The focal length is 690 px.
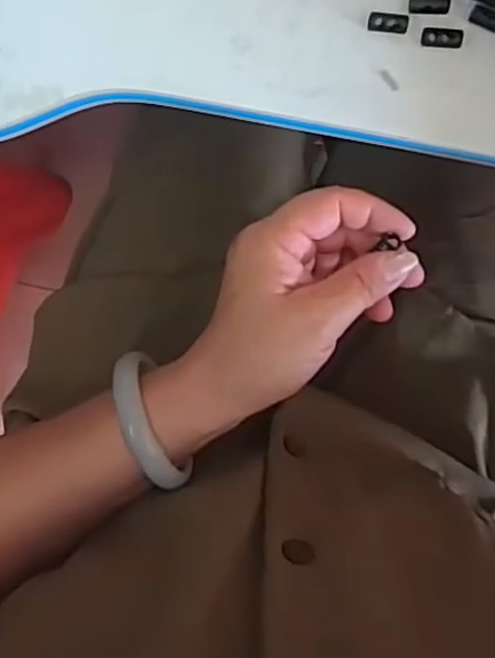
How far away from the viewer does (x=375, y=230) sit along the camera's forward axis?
12.88 inches

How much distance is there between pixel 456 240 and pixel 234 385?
0.205m

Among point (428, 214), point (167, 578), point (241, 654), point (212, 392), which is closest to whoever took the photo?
point (241, 654)

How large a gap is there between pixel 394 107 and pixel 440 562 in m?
0.209

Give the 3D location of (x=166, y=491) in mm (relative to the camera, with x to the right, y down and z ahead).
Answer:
(-41, 79, 354)

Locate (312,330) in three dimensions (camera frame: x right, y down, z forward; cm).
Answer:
(2.8, -0.1, 30.9)

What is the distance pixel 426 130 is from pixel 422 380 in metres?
0.165

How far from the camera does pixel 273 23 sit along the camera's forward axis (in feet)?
1.072

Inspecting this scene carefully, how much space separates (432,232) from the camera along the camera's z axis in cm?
44.1

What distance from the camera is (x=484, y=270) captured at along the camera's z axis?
459 mm

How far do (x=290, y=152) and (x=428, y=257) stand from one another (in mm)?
115

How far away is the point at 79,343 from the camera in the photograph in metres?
0.446

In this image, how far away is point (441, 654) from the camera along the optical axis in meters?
0.281

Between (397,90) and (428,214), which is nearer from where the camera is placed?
(397,90)

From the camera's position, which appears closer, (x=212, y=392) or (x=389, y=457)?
(x=212, y=392)

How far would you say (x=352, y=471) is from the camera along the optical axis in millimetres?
371

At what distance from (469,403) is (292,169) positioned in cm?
18.7

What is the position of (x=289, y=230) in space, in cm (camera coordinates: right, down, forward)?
(1.9, -4.6, 31.1)

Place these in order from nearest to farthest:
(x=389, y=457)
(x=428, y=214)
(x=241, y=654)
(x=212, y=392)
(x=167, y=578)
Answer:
(x=241, y=654)
(x=167, y=578)
(x=212, y=392)
(x=389, y=457)
(x=428, y=214)

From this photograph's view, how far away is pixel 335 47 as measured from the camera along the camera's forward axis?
331mm

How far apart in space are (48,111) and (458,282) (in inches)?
10.76

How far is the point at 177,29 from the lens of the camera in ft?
1.071

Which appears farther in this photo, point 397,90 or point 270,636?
point 397,90
